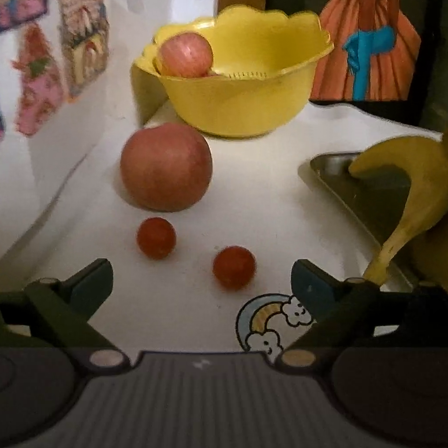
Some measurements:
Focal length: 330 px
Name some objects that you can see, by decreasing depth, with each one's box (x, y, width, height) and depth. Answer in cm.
yellow plastic colander: [134, 6, 199, 132], 43.3 cm
large red round fruit: [157, 32, 56, 46], 32.7 cm
large red round fruit: [120, 123, 93, 89], 21.6 cm
red cherry tomato: [136, 217, 40, 43], 19.2 cm
red cherry tomato: [213, 246, 43, 44], 17.2 cm

